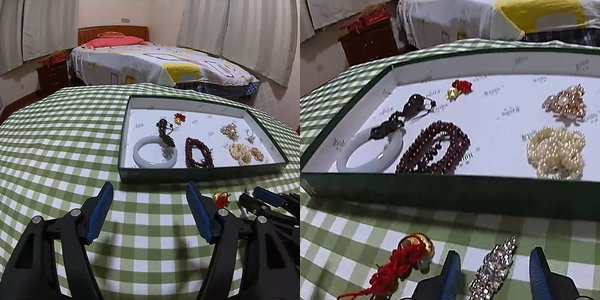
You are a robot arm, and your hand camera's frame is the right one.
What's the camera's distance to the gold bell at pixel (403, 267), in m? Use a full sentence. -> The range from the camera to the gold bell at pixel (403, 267) is 0.128 m.
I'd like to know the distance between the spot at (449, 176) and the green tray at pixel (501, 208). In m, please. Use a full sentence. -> The vector from the spot at (449, 176) to the green tray at pixel (501, 208) has a length of 0.037 m.
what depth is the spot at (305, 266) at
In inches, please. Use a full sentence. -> The spot at (305, 266) appears at a camera distance of 6.1 in.
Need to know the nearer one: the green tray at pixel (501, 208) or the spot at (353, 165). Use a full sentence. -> Checking the green tray at pixel (501, 208) against the spot at (353, 165), the one with less depth is the green tray at pixel (501, 208).
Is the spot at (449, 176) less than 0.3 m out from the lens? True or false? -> true
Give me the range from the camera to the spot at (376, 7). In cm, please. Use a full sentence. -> The range from the camera to the spot at (376, 7) is 187.4 cm.
